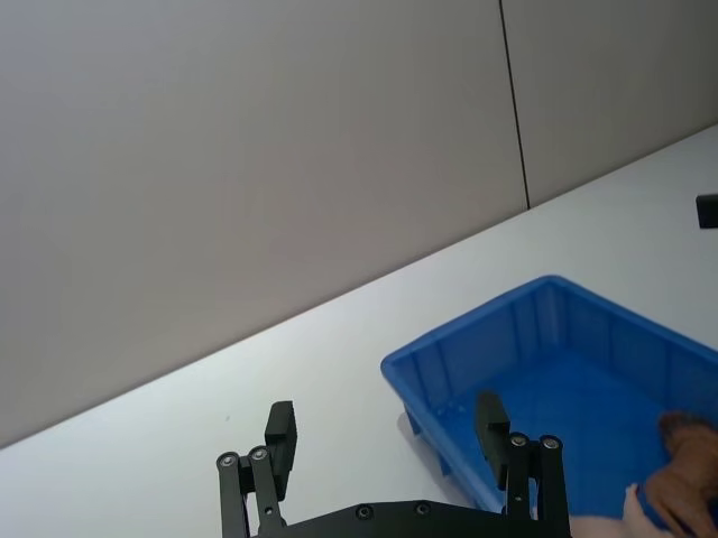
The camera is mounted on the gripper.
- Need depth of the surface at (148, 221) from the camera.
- 50.4 centimetres
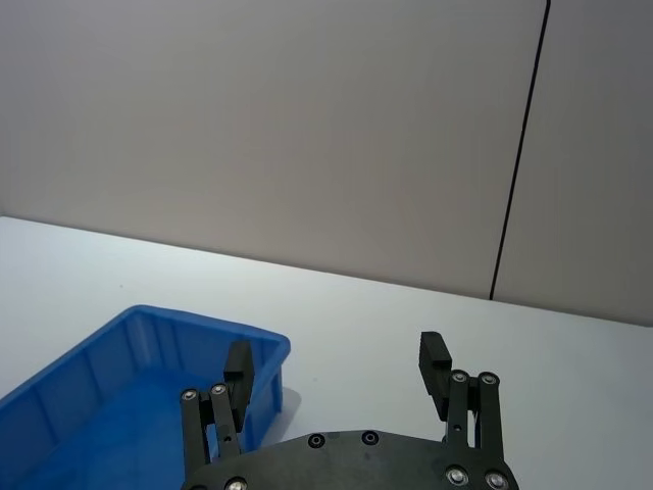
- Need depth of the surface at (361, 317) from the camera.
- 51.6 centimetres
